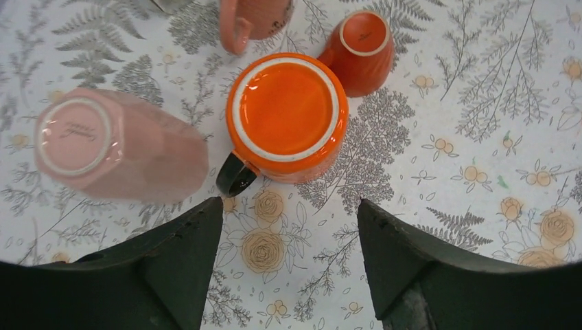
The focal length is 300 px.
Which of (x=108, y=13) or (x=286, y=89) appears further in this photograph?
(x=108, y=13)

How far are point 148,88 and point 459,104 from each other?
298 mm

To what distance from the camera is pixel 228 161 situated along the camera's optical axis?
20.4 cm

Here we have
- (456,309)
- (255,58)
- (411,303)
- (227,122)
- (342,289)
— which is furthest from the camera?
(255,58)

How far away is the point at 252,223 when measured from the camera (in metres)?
0.270

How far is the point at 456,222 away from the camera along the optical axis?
0.842 ft

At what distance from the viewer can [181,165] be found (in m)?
0.230

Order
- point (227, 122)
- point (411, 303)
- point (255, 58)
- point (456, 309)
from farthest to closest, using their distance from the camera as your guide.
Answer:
point (255, 58), point (227, 122), point (411, 303), point (456, 309)

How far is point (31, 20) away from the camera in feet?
1.021

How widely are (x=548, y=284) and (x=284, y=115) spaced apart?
163 millimetres

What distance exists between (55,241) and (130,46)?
206 millimetres

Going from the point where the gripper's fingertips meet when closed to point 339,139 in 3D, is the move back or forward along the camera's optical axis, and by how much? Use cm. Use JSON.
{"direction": "forward", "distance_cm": 4.2}

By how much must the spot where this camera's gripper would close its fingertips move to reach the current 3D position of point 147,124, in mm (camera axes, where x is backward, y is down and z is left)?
(-42, -47, 92)

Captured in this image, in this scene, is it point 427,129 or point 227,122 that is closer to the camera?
point 227,122

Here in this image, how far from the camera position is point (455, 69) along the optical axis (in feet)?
0.890

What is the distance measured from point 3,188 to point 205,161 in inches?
8.34

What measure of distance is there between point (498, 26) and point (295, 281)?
30.0cm

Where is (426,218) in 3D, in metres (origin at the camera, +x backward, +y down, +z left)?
(-0.259, 0.044, -0.118)

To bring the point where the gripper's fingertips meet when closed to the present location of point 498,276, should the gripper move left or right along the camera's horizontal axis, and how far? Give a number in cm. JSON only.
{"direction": "right", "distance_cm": 3.6}

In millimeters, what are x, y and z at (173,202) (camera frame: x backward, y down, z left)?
(-270, 31, 108)

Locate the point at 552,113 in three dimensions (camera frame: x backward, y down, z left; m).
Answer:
(-0.260, -0.049, -0.232)

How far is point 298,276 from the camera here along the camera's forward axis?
0.262 metres

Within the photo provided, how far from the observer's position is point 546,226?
25.1 centimetres

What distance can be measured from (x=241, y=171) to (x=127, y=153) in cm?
7.2

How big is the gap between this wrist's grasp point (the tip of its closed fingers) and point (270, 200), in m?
0.124

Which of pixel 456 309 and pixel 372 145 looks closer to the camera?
pixel 456 309

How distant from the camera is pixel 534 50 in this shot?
0.268 meters
